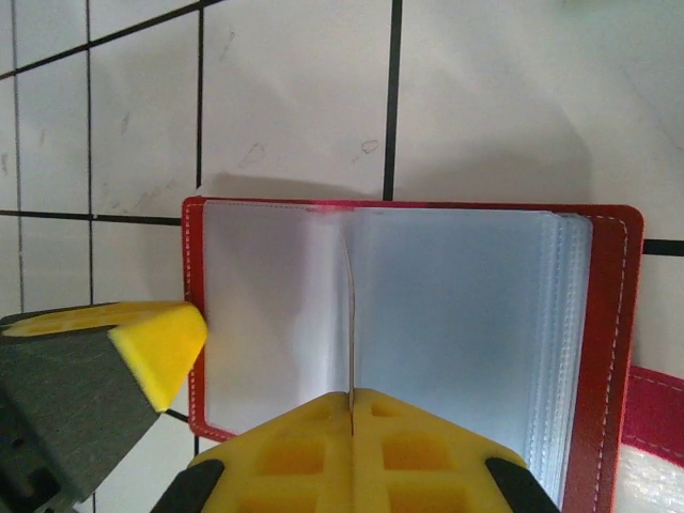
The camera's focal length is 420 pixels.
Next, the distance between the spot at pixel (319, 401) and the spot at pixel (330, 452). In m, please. 0.019 m
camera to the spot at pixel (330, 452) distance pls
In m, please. 0.066 m or so.
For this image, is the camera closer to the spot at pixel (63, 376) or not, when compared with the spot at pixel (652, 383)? nope
